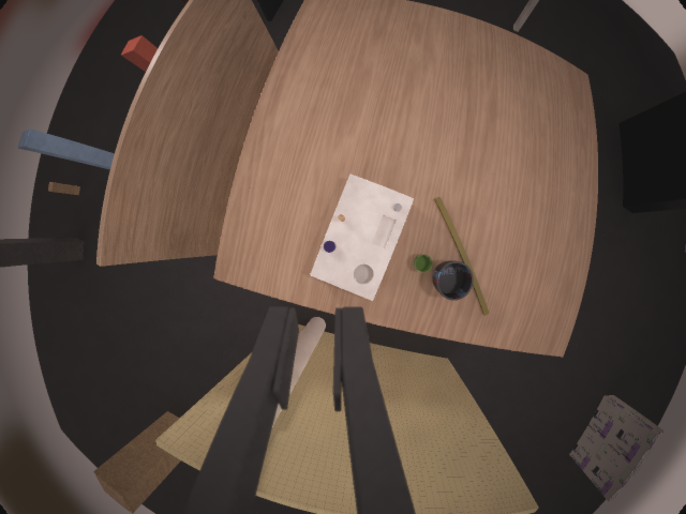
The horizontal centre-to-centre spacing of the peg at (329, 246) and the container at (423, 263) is 18 cm.
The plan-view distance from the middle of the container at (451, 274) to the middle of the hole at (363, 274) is 17 cm.
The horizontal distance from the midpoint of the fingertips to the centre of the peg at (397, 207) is 12 cm.
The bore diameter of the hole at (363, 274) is 4 cm.
